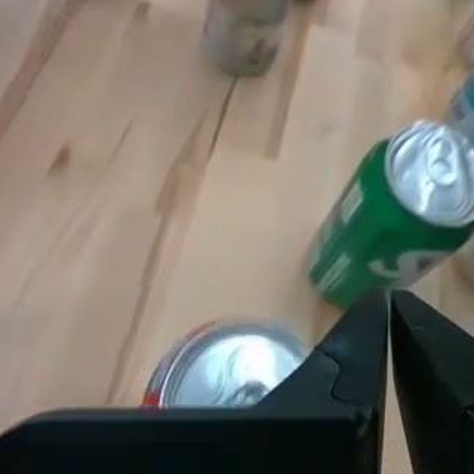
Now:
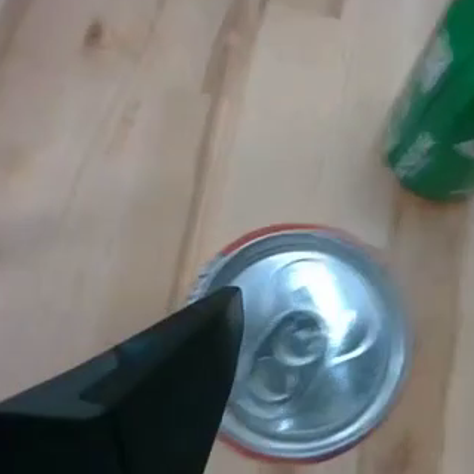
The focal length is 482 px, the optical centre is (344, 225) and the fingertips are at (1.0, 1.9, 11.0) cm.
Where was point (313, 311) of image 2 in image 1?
[259, 381]
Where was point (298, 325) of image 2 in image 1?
[247, 389]
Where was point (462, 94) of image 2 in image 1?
[371, 226]
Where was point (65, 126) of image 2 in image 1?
[24, 235]
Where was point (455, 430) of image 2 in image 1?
out of view
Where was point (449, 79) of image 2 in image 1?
[361, 215]
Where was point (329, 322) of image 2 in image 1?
[268, 386]
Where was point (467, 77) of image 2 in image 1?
[374, 214]
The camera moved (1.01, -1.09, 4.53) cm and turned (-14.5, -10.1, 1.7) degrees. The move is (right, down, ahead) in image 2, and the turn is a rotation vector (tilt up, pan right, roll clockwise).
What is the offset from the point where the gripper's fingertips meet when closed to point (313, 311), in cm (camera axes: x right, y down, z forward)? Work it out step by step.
Match in image 1: (259, 381)
Lens distortion: small
Without the rotation = (259, 381) rotated by (14.5, 10.1, -1.7) degrees = (350, 253)
Disparity in y = 253 - 311 = -58 px
Pixels from centre = 253 - 225 = 28 px
Depth = (focal length * move down - pixels from centre * move ahead) / disparity = (482 * (-1.09) - 28 * 4.53) / (-58) = (-525.38 - 126.84) / (-58) = -652.22 / (-58) = 11.2 cm
Right of the camera = (x - centre x) * depth / focal length = (313 - 344) * 11.2 / 482 = -0.7 cm
Down from the camera = (y - centre y) * depth / focal length = (311 - 225) * 11.2 / 482 = 2.0 cm
From the fingertips = (right, down, depth) - fingertips = (-0.7, 2.0, 11.2) - (1.0, 1.9, 11.0) = (-1.7, 0.1, 0.2) cm
If I closed now, would that point be between the fingertips? yes
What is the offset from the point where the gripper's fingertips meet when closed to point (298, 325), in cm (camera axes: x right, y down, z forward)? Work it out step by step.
Match in image 1: (247, 389)
Lens distortion: small
Without the rotation = (247, 389) rotated by (14.5, 10.1, -1.7) degrees = (339, 261)
Disparity in y = 261 - 325 = -64 px
Pixels from centre = 261 - 225 = 36 px
Depth = (focal length * move down - pixels from centre * move ahead) / disparity = (482 * (-1.09) - 36 * 4.53) / (-64) = (-525.38 - 163.08) / (-64) = -688.46 / (-64) = 10.8 cm
Right of the camera = (x - centre x) * depth / focal length = (298 - 344) * 10.8 / 482 = -1.0 cm
Down from the camera = (y - centre y) * depth / focal length = (325 - 225) * 10.8 / 482 = 2.2 cm
From the fingertips = (right, down, depth) - fingertips = (-1.0, 2.2, 10.8) - (1.0, 1.9, 11.0) = (-2.0, 0.3, -0.2) cm
If I closed now, would that point be between the fingertips? maybe
